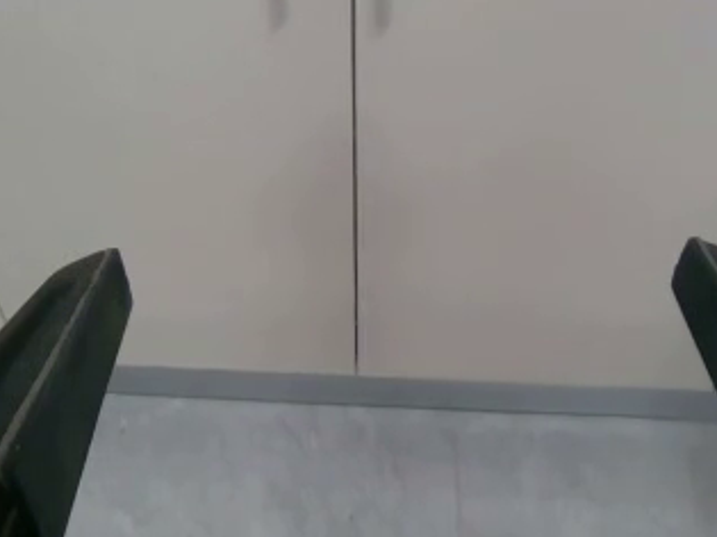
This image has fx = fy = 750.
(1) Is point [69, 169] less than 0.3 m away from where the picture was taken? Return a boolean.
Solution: False
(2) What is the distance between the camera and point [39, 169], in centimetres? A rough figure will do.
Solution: 72 cm
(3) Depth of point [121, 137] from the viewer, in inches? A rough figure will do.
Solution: 28 in
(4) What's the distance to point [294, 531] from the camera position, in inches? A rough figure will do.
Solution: 34 in
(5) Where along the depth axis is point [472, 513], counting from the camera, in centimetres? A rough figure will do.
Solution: 88 cm
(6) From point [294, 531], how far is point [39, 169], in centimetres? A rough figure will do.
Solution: 49 cm
